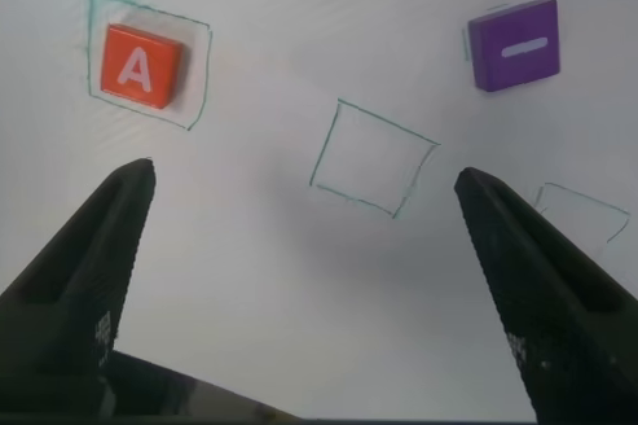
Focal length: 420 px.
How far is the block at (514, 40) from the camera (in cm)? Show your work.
Actual size ≈ 3.1 cm
Edge pixels: (506, 8), (526, 82)
Apparent size = sqrt((526 - 506)^2 + (82 - 8)^2) = 77 px
Distance from the camera = focal length * actual size / apparent size = 420 * 3.1 / 77 = 16.9 cm
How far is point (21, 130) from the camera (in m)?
0.216
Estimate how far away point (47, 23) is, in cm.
19.4
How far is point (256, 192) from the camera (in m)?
0.220
